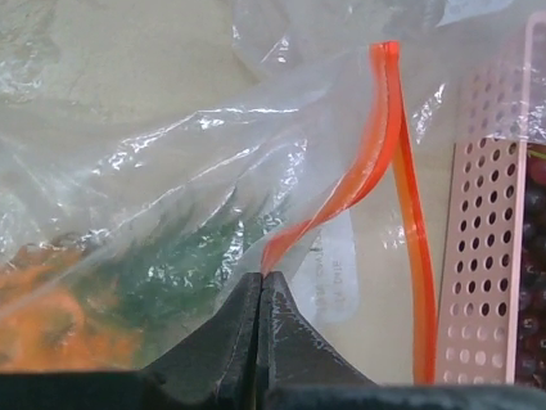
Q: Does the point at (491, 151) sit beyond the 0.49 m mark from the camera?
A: No
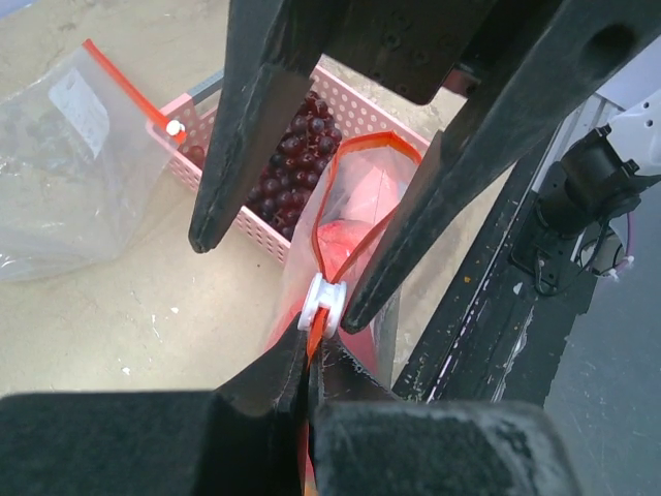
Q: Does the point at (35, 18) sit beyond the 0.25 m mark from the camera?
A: Yes
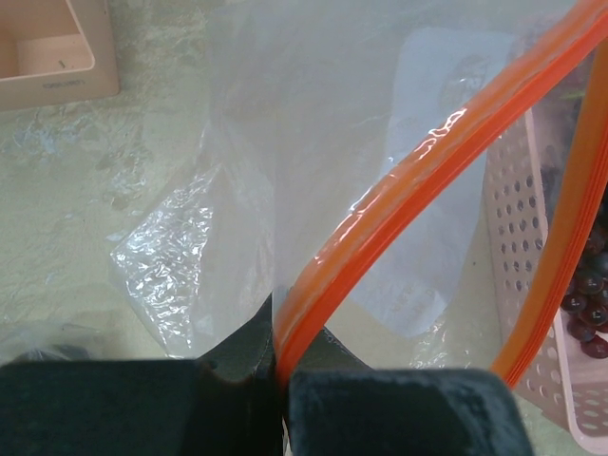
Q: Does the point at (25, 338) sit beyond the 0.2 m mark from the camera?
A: Yes
